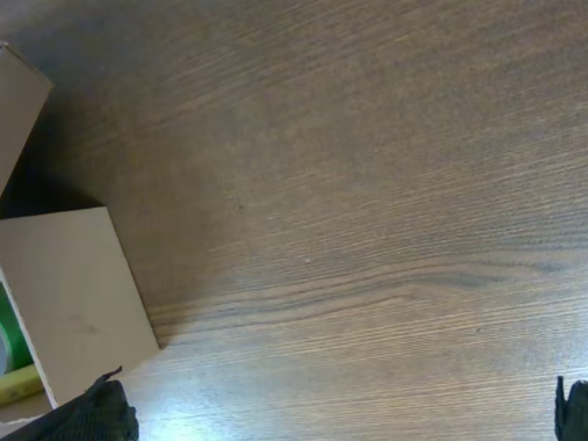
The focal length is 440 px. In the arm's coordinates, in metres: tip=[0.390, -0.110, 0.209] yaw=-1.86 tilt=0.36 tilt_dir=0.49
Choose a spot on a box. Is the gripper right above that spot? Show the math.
Box: at (50, 253)
Going straight down, the gripper lands at: (430, 240)
Offset right in the image ≈ -0.261 m
Offset up in the image ≈ -0.013 m
Image right, in the arm's axes = (cos(yaw), sin(yaw)) = (cos(-1.86), sin(-1.86)) = (-0.285, -0.958)
Image up, in the arm's axes = (-sin(yaw), cos(yaw)) = (0.958, -0.285)
Move = offset right · image right + offset up · image up = -0.261 · (-0.285, -0.958) + (-0.013) · (0.958, -0.285) = (0.062, 0.254) m
Target = tip + move = (0.390, -0.110) + (0.062, 0.254) = (0.452, 0.144) m
Length of the move = √(0.062² + 0.254²) = 0.261 m
Lined up (within 0.02 m)? 0.261 ≥ 0.02, so no
